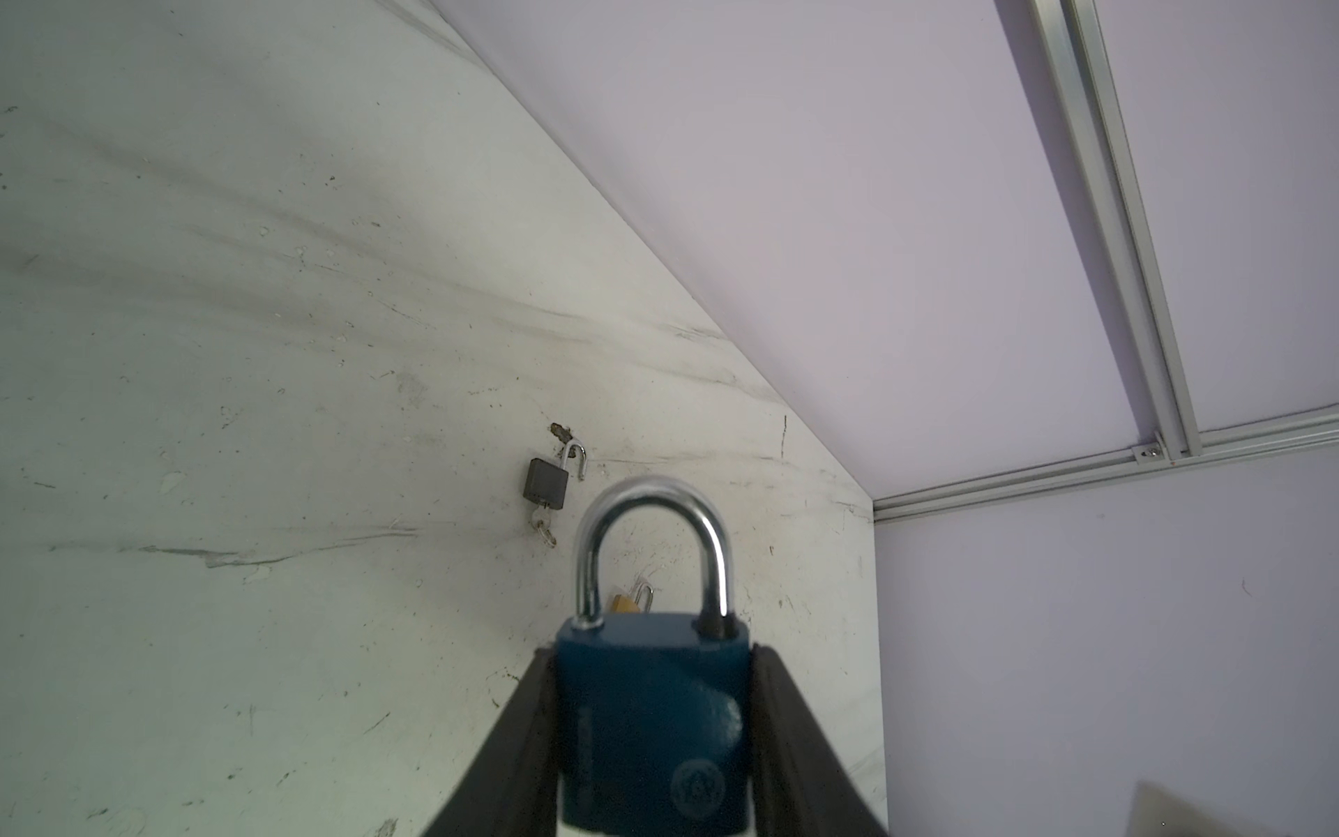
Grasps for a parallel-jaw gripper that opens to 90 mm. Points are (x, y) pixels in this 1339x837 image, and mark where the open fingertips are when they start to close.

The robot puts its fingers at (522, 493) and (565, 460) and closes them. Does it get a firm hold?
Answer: No

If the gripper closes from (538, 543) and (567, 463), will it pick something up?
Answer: No

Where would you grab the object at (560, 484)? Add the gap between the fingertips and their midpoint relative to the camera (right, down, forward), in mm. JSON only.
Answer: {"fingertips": [[514, 462], [573, 490]], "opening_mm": 53, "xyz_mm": [-87, 47, 364]}

